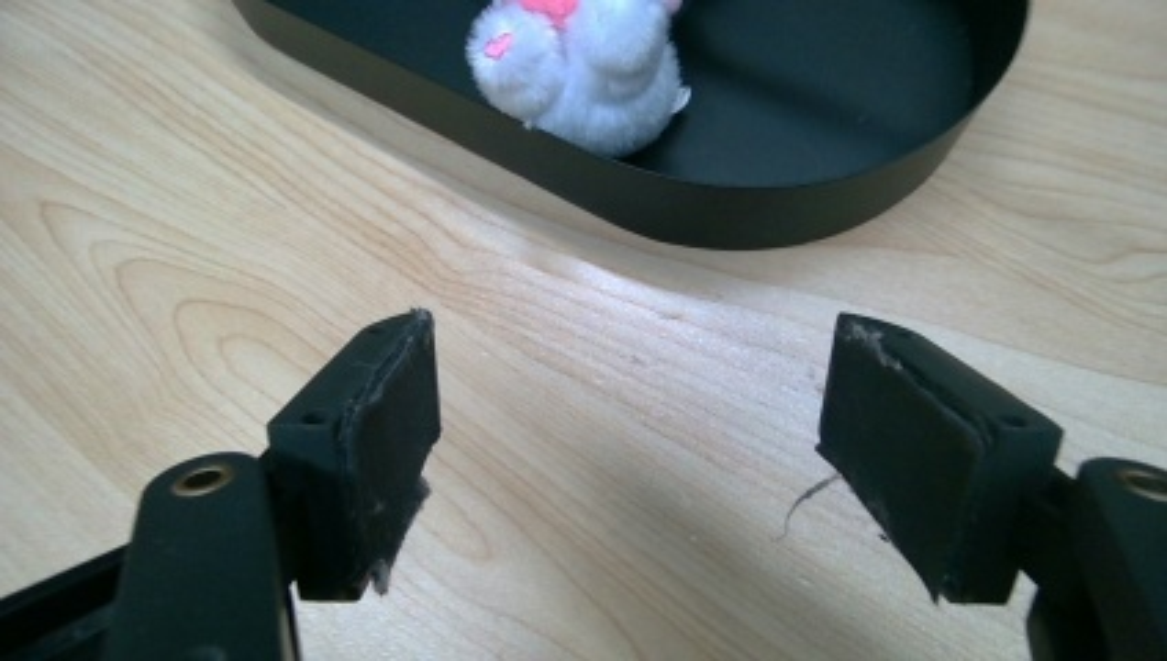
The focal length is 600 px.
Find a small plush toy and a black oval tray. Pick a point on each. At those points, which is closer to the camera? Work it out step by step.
Small plush toy: pixel (573, 59), depth ≈ 14.8 cm
Black oval tray: pixel (840, 86), depth ≈ 18.8 cm
Depths: 14.8 < 18.8
Answer: small plush toy
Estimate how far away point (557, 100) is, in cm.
15.5
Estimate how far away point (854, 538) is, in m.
0.14
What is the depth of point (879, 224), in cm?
17.0
